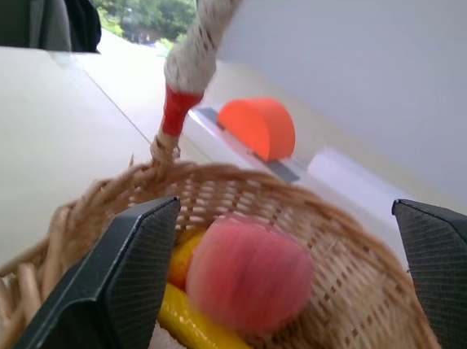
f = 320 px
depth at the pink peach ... 17.3 cm.
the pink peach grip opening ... 7.1 cm.
